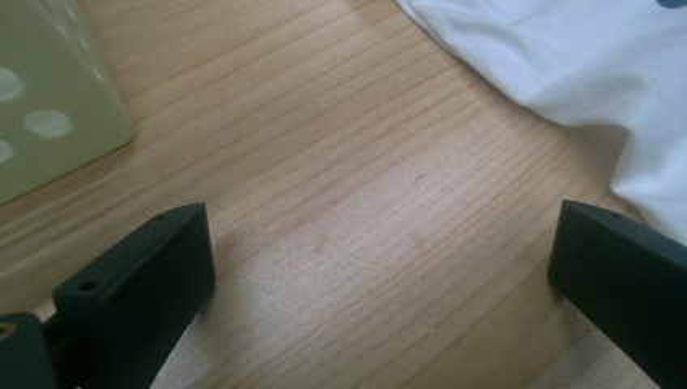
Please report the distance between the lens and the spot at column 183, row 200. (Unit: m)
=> Roughly 0.109 m from the viewpoint.
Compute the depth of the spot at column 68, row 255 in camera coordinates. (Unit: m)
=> 0.102 m or so.
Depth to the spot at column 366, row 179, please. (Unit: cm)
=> It's about 11.2 cm away.
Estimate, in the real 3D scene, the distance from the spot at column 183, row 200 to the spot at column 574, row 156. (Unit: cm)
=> Around 12.6 cm.
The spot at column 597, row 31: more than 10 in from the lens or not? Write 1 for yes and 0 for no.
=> 0
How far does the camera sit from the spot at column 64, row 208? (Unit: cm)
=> Roughly 10.8 cm.
